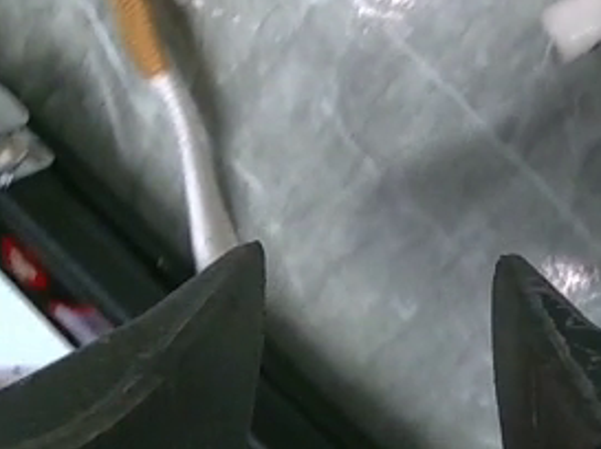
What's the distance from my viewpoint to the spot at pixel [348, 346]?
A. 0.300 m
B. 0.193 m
B
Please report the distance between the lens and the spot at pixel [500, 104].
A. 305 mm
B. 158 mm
B
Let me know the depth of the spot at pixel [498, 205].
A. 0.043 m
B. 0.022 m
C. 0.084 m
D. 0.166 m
D
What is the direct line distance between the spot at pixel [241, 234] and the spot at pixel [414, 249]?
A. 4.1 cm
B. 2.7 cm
A
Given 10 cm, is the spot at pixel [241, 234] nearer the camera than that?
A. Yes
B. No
B
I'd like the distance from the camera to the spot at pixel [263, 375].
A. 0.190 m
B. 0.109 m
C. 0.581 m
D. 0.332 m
A
